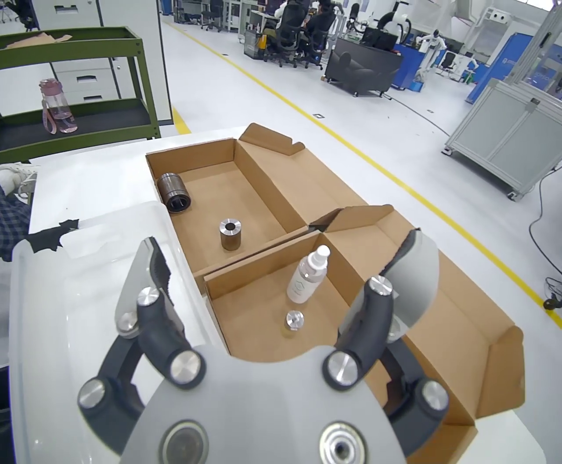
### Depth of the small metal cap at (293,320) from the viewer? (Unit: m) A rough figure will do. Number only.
0.3

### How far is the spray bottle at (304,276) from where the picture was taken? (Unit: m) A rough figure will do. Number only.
0.3

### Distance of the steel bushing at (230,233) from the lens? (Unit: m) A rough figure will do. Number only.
0.4

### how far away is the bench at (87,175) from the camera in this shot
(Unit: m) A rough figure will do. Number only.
0.5

